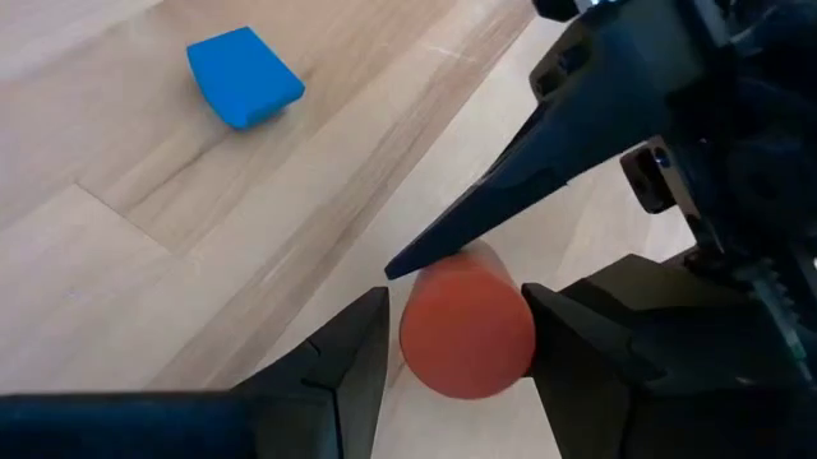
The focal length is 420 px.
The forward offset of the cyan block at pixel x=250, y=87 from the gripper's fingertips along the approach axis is 8.2 centimetres.
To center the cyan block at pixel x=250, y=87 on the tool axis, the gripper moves 7.5 centimetres left and 5.2 centimetres up.
